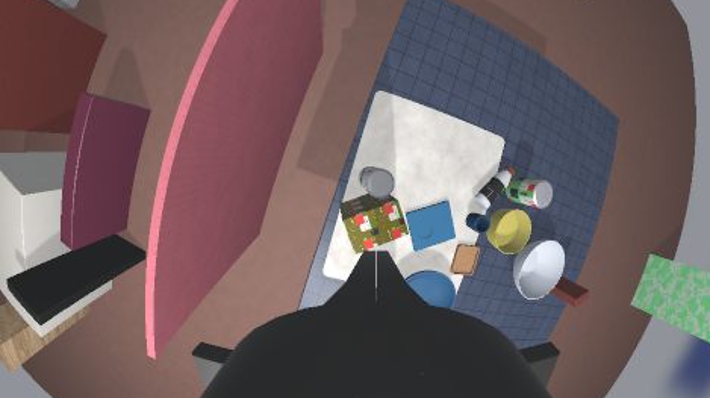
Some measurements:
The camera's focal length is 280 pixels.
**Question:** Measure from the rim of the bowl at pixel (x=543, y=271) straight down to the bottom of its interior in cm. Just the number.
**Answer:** 8.0

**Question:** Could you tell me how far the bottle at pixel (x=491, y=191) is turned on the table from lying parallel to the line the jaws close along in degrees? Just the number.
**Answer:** 42

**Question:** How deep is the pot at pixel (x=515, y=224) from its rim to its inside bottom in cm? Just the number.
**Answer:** 5.2

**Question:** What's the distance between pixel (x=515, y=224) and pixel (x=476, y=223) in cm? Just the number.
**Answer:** 17.0

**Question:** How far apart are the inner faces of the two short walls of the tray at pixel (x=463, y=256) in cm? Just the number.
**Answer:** 7.4

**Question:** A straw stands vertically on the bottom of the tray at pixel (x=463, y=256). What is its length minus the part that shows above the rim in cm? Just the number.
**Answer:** 0.9

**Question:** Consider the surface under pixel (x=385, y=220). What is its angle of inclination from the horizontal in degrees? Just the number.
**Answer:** 0

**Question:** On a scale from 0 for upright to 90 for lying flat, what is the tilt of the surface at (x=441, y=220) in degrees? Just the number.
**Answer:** 90

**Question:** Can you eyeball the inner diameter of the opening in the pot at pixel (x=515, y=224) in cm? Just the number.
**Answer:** 11.3

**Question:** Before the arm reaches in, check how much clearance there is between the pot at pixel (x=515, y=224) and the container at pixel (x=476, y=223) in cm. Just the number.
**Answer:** 2.1

